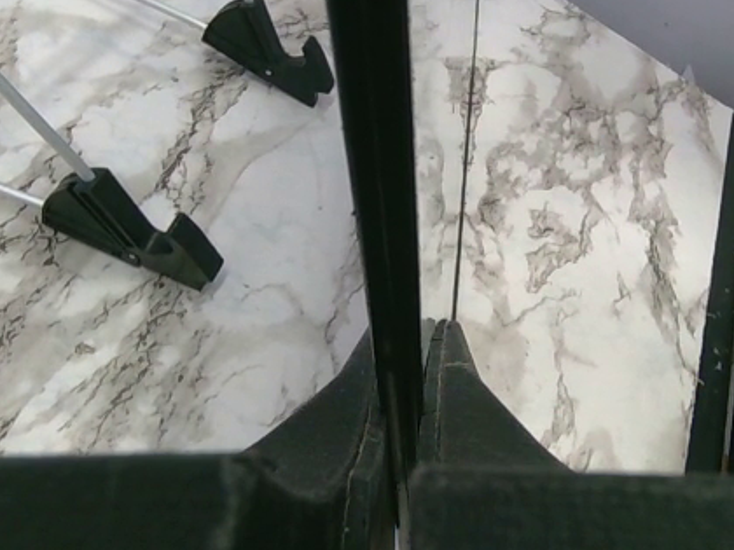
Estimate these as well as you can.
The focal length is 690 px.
nearer to lens (the spot at x=687, y=458 / the spot at x=717, y=13) ... spot at x=687, y=458
camera proximity the spot at x=276, y=142 vs the spot at x=477, y=41 ... spot at x=276, y=142
the spot at x=83, y=79 depth value (centimeters) ... 36.1
distance from camera to the spot at x=168, y=39 (centimeters) ... 39.7
